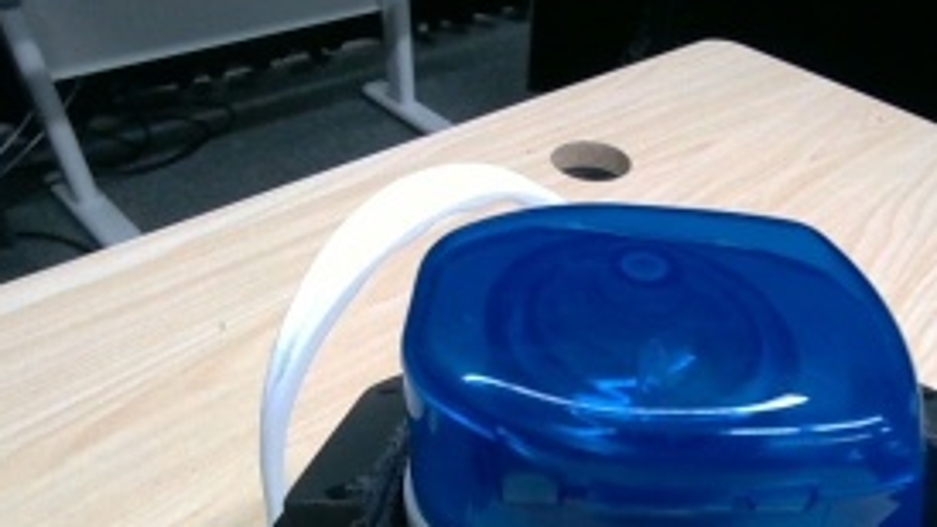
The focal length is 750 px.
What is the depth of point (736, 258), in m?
0.081
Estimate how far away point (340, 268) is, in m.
0.122
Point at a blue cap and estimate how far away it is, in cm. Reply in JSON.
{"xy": [665, 384], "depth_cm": 6.8}
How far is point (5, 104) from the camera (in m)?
1.624
